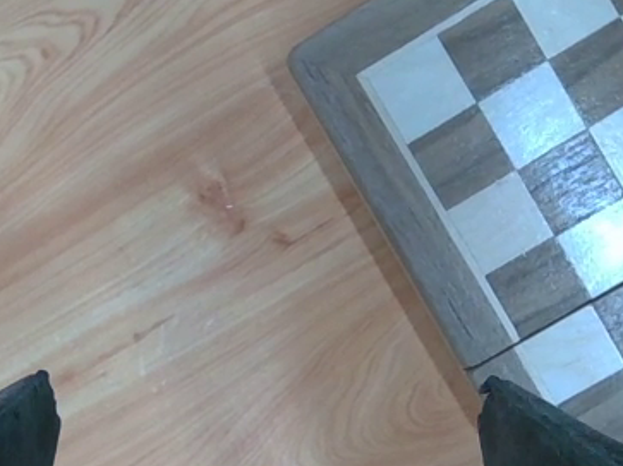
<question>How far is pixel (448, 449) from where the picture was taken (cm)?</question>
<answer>roughly 31.7 cm</answer>
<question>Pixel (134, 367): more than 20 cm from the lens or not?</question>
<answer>yep</answer>
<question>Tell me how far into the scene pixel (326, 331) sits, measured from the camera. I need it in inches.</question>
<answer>roughly 12.5 in</answer>
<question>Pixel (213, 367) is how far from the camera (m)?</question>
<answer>roughly 0.320 m</answer>
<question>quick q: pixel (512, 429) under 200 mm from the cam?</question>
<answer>yep</answer>
